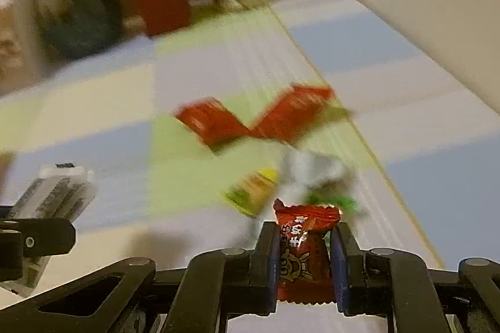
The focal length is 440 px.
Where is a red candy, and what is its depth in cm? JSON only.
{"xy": [207, 118], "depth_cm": 36.7}
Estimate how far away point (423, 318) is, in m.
0.067
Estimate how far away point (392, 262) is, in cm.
9.1
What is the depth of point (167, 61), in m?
0.523
